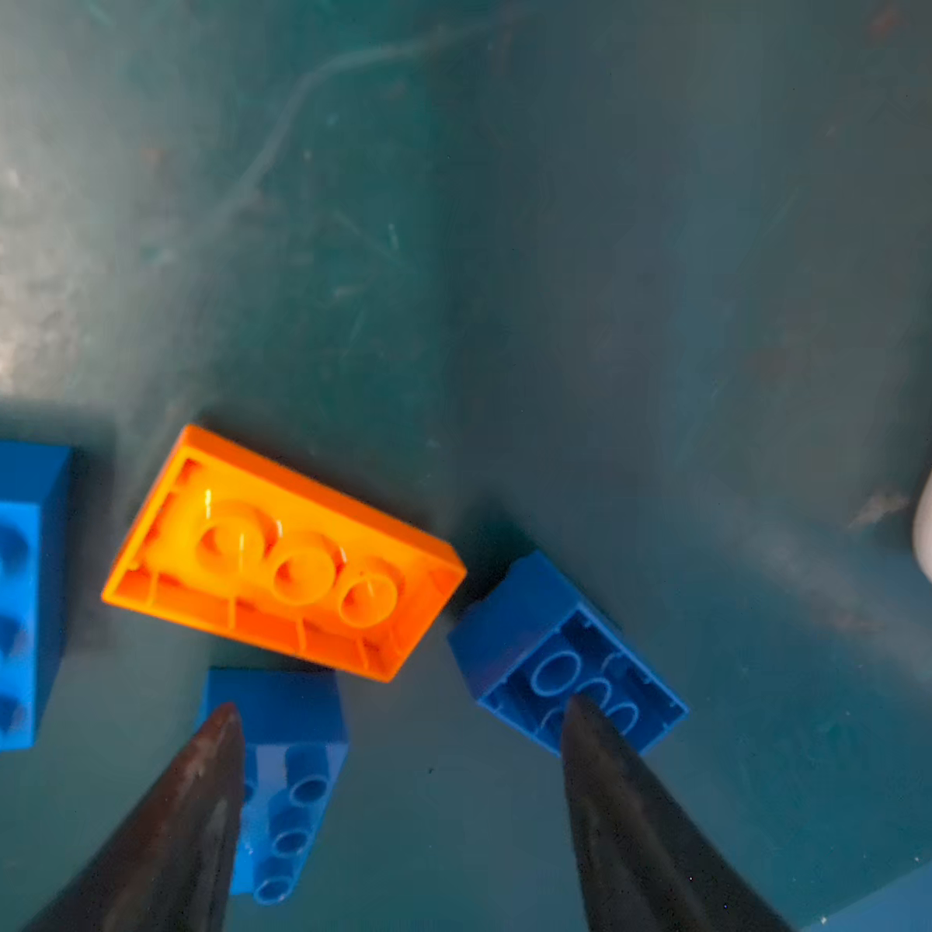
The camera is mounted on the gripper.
Input: After a quarter turn to the right, which edge would the orange plate seen at (256, 558) be closer to, the top or bottom?
Output: top
Input: Which vertical line of a 3x3 composition grid lies farther from the blue brick seen at (287, 704): right or left?
Output: right
